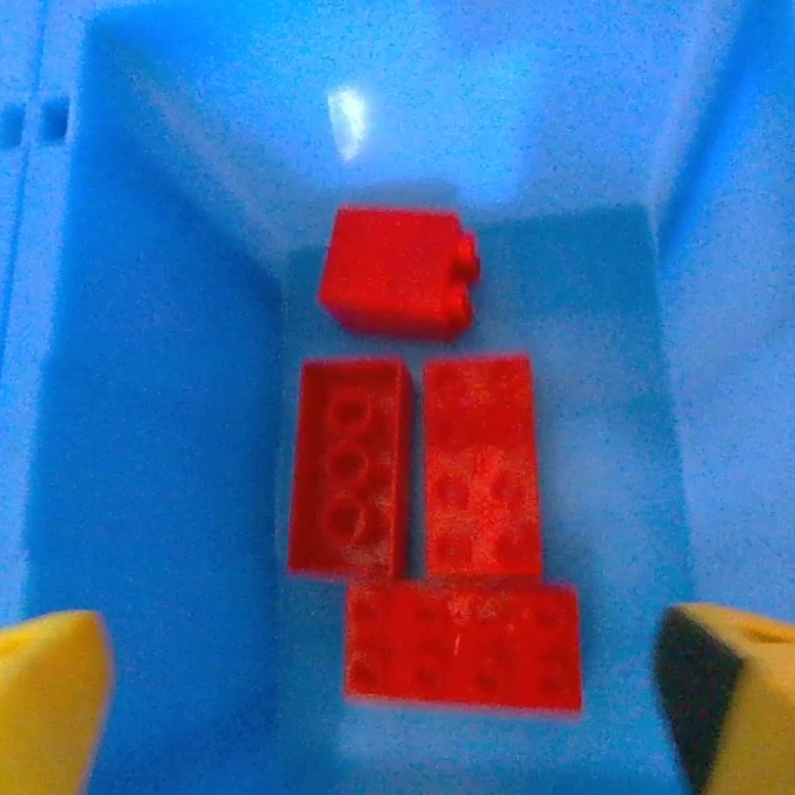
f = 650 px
Should the TCP slide left or right to align with the blue tray seen at (676, 181)?
Answer:
right
Give me the depth of the blue tray seen at (676, 181). Give it in centimeters.
Answer:
18.1
Determine the vertical component, in the gripper camera image, of the blue tray seen at (676, 181)'s offset from the gripper's pointing line. Give it in centimeters. Use signs: + is down.
Answer:
-4.7
